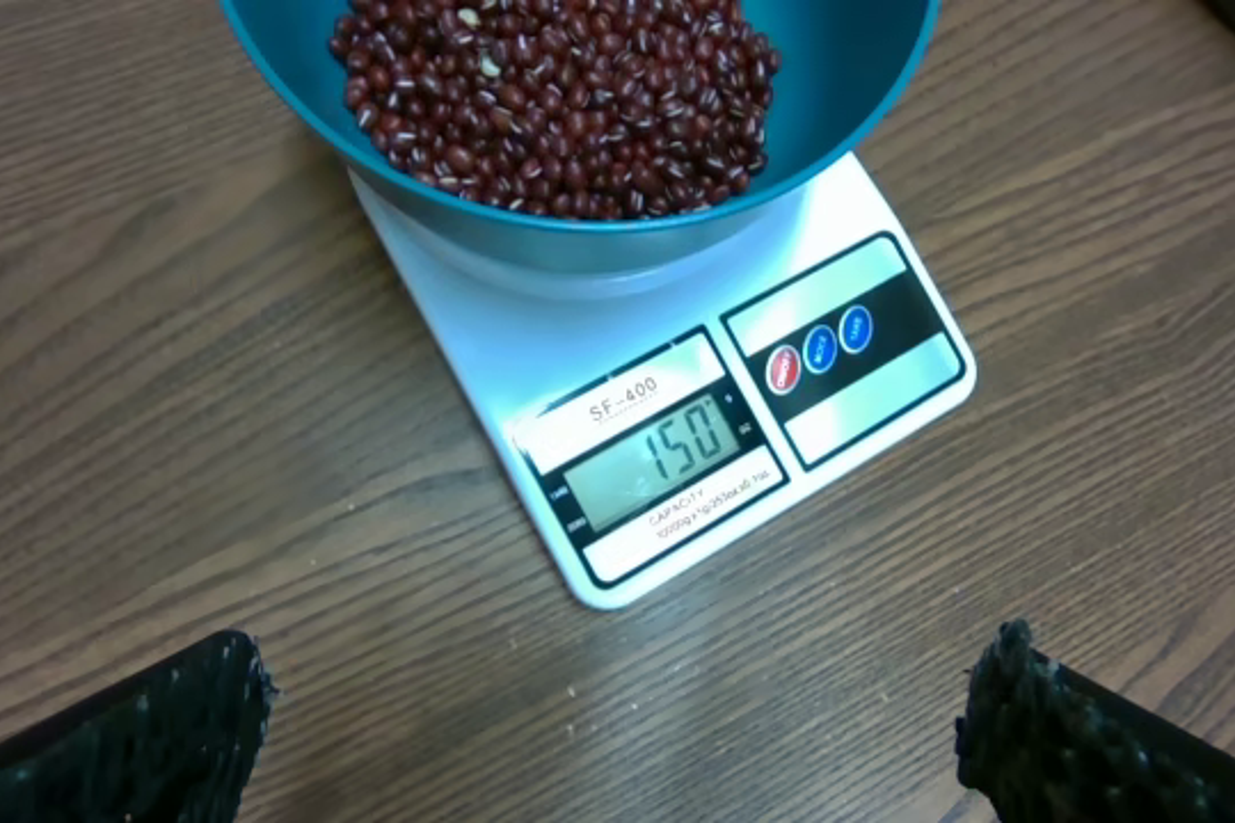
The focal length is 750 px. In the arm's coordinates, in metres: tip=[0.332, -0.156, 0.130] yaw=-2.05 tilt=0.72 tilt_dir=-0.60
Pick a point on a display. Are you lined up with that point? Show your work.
Display: pixel (650, 465)
Spot straight below the gripper: (580, 640)
Gap right in the image ≈ 0.020 m
Gap up in the image ≈ 0.051 m
Image right, in the arm's axes = (cos(yaw), sin(yaw)) = (cos(-2.05), sin(-2.05)) = (-0.461, -0.887)
Image up, in the arm's axes = (-sin(yaw), cos(yaw)) = (0.887, -0.461)
Move = gap right × image right + gap up × image up = 0.020 × (-0.461, -0.887) + 0.051 × (0.887, -0.461) = (0.036, -0.041) m
Target = tip + move = (0.332, -0.156) + (0.036, -0.041) = (0.368, -0.197) m
Distance to move = √(0.036² + (-0.041)²) = 0.055 m
Lined up (within 0.02 m)? 0.055 ≥ 0.02, so no
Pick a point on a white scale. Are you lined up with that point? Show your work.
White scale: pixel (689, 387)
Spot straight below the gripper: (580, 640)
Gap right in the image ≈ 0.031 m
Gap up in the image ≈ 0.075 m
Image right, in the arm's axes = (cos(yaw), sin(yaw)) = (cos(-2.05), sin(-2.05)) = (-0.461, -0.887)
Image up, in the arm's axes = (-sin(yaw), cos(yaw)) = (0.887, -0.461)
Move = gap right × image right + gap up × image up = 0.031 × (-0.461, -0.887) + 0.075 × (0.887, -0.461) = (0.052, -0.062) m
Target = tip + move = (0.332, -0.156) + (0.052, -0.062) = (0.384, -0.218) m
Distance to move = √(0.052² + (-0.062)²) = 0.081 m
Lined up (within 0.02 m)? 0.081 ≥ 0.02, so no
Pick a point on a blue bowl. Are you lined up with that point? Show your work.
Blue bowl: pixel (851, 42)
Spot straight below the gripper: (580, 640)
Gap right in the image ≈ 0.068 m
Gap up in the image ≈ 0.159 m
Image right, in the arm's axes = (cos(yaw), sin(yaw)) = (cos(-2.05), sin(-2.05)) = (-0.461, -0.887)
Image up, in the arm's axes = (-sin(yaw), cos(yaw)) = (0.887, -0.461)
Move = gap right × image right + gap up × image up = 0.068 × (-0.461, -0.887) + 0.159 × (0.887, -0.461) = (0.110, -0.134) m
Target = tip + move = (0.332, -0.156) + (0.110, -0.134) = (0.442, -0.290) m
Distance to move = √(0.110² + (-0.134)²) = 0.173 m
Lined up (within 0.02 m)? 0.173 ≥ 0.02, so no
